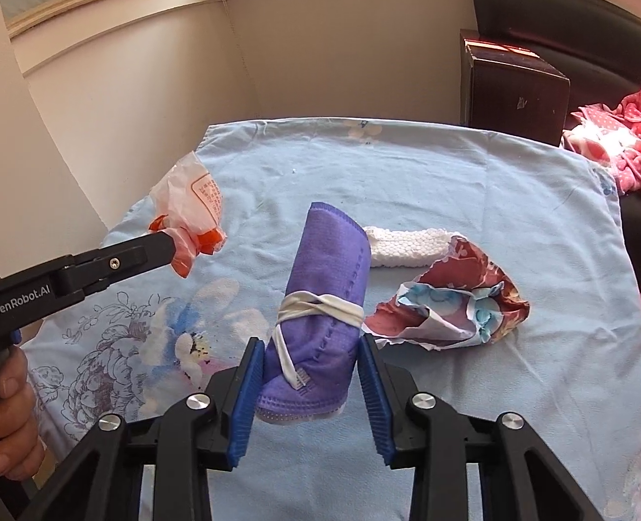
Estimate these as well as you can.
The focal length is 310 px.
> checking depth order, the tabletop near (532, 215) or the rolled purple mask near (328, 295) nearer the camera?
The rolled purple mask
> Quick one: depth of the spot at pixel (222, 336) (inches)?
7.6 inches
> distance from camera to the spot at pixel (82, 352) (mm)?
196 millimetres
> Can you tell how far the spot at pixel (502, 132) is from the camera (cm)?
44.1 centimetres
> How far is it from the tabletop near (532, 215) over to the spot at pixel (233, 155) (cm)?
35.7 centimetres
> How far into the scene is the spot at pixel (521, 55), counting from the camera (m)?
0.434 metres
